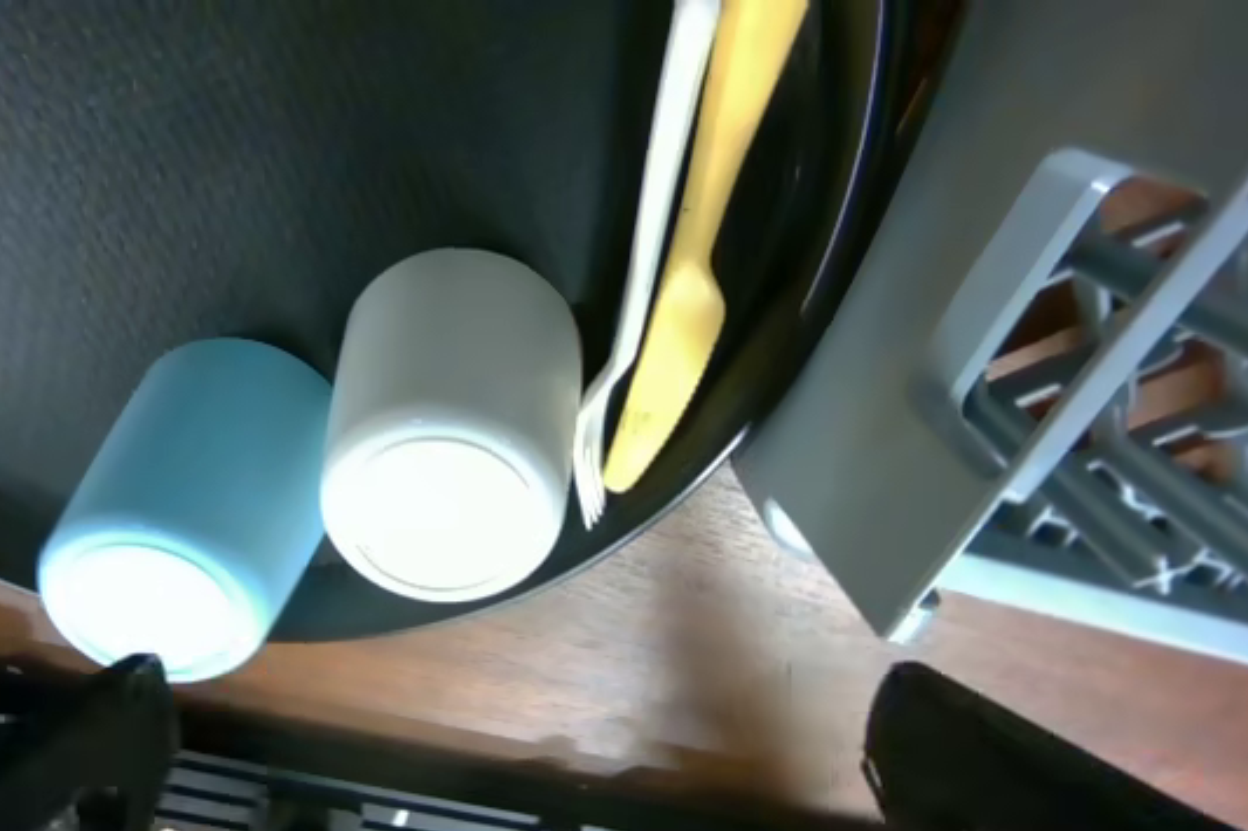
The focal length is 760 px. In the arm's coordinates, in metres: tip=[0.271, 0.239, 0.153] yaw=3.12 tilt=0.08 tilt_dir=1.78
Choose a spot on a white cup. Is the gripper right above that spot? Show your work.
White cup: pixel (460, 371)
Spot straight below the gripper: (516, 340)
Error right in the image: about -0.014 m
Error up in the image: about -0.001 m
Image right, in the arm's axes = (cos(yaw), sin(yaw)) = (cos(3.12), sin(3.12)) = (-1.000, 0.022)
Image up, in the arm's axes = (-sin(yaw), cos(yaw)) = (-0.022, -1.000)
Move = error right * image right + error up * image up = -0.014 * (-1.000, 0.022) + (-0.001) * (-0.022, -1.000) = (0.014, 0.001) m
Target = tip + move = (0.271, 0.239) + (0.014, 0.001) = (0.285, 0.240) m
Distance to move = sqrt(0.014^2 + 0.001^2) = 0.014 m
Lined up (within 0.02 m)? 0.014 < 0.02, so yes
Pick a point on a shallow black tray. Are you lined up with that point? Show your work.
Shallow black tray: pixel (99, 186)
Spot straight below the gripper: (516, 340)
Error right in the image: about -0.122 m
Error up in the image: about 0.027 m
Image right, in the arm's axes = (cos(yaw), sin(yaw)) = (cos(3.12), sin(3.12)) = (-1.000, 0.022)
Image up, in the arm's axes = (-sin(yaw), cos(yaw)) = (-0.022, -1.000)
Move = error right * image right + error up * image up = -0.122 * (-1.000, 0.022) + 0.027 * (-0.022, -1.000) = (0.121, -0.030) m
Target = tip + move = (0.271, 0.239) + (0.121, -0.030) = (0.392, 0.209) m
Distance to move = sqrt(0.121^2 + (-0.030)^2) = 0.125 m
Lined up (within 0.02 m)? 0.125 >= 0.02, so no
